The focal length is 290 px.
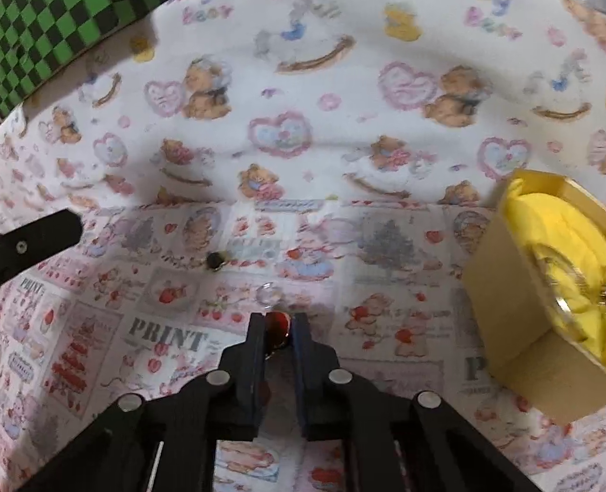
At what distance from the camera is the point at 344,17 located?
0.312 ft

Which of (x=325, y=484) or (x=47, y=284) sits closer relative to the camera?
(x=325, y=484)

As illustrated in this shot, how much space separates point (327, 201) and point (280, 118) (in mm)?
61

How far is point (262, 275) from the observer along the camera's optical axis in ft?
0.50

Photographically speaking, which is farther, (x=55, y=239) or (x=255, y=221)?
(x=255, y=221)

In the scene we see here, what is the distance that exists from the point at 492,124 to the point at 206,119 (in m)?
0.16

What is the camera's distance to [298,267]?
0.15 metres

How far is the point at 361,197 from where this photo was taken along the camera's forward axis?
17.6 cm

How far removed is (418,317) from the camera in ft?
0.41

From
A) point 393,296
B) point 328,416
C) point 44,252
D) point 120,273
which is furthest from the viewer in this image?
point 120,273

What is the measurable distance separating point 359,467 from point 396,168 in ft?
0.48

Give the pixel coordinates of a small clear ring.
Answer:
(269,294)

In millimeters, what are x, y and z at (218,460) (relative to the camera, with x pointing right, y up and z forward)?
(-32, -89, 91)

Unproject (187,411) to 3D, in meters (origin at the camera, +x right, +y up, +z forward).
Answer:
(-0.029, -0.042, 0.061)

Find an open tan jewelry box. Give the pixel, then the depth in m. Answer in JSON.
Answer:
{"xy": [511, 306], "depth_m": 0.083}

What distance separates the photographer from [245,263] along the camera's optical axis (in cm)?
15.9

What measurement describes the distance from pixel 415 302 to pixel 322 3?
143 mm

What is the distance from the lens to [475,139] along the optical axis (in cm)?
12.9

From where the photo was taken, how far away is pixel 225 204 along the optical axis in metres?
0.20
